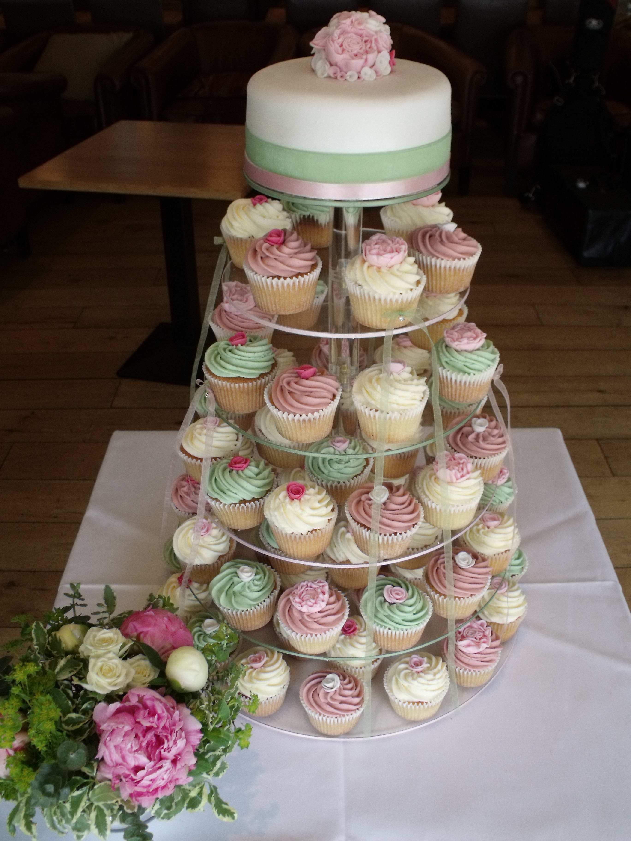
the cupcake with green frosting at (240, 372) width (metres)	0.08
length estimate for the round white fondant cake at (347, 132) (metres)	0.20
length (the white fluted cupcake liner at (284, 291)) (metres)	0.07
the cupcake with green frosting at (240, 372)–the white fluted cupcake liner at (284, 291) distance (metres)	0.12
